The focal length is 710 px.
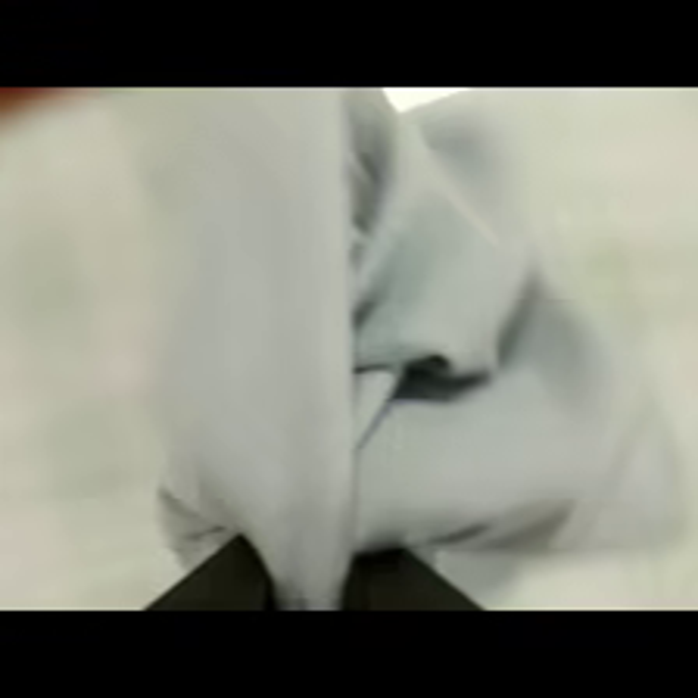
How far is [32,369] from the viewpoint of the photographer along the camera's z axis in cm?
36.0

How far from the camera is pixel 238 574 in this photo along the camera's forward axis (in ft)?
0.487

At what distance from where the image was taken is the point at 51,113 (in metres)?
0.382

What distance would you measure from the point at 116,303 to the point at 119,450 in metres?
0.075

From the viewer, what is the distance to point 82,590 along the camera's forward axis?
1.110 feet

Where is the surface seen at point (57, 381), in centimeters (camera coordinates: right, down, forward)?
(-12.3, -0.4, 35.8)

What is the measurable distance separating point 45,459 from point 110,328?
72mm

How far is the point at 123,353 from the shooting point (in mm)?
357

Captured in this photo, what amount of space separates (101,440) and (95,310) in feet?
0.222

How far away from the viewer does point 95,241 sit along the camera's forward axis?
1.214 feet

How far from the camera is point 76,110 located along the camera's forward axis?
0.381 m

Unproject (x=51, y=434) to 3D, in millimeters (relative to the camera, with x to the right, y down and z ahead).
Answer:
(-124, 22, 351)

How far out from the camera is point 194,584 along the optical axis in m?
0.142

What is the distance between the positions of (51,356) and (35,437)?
0.042 metres

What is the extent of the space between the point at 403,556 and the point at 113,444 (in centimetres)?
22.2

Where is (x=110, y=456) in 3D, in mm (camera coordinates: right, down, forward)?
(-93, 33, 346)

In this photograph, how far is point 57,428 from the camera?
1.151 ft

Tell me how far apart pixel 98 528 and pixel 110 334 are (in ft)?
0.313
